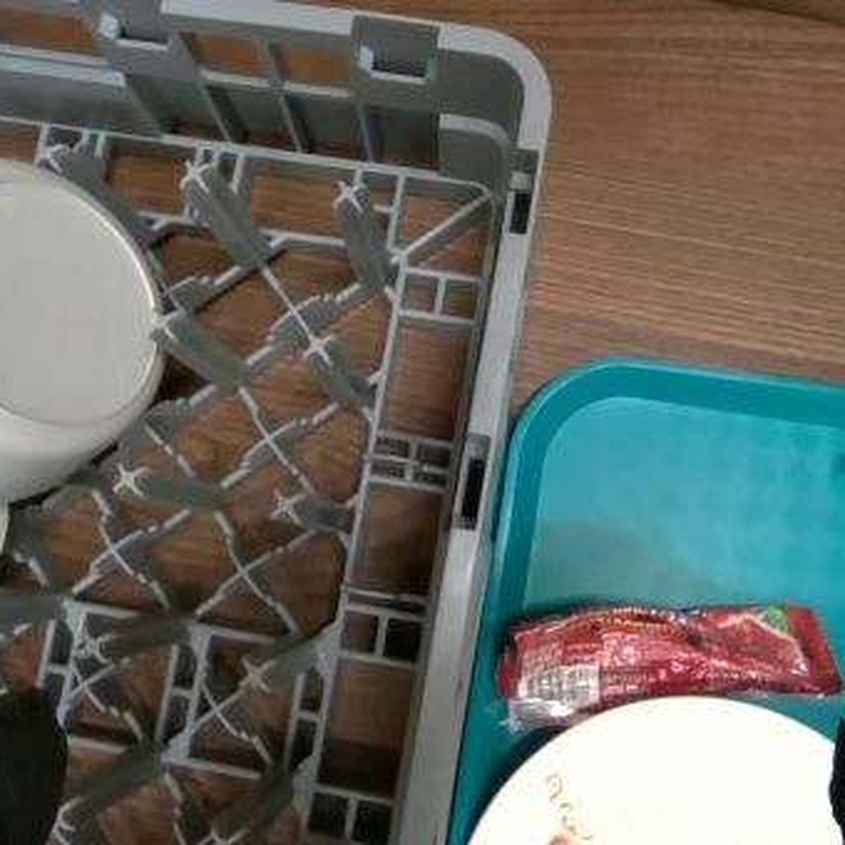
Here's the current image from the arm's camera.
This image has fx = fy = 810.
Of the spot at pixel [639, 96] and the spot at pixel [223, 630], the spot at pixel [639, 96] is lower.
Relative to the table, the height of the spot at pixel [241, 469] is 1.8 centimeters.
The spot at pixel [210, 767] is 1.9 centimeters above the table.
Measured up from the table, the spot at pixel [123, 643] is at 3.3 centimeters.
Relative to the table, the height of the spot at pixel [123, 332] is 8.3 centimeters.
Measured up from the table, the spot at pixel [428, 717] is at 10.5 centimeters.
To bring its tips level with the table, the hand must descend 25.1 centimeters.
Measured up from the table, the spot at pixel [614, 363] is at 1.7 centimeters.
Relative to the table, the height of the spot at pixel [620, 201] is 0.0 centimeters.
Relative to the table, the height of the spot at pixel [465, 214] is 2.3 centimeters.
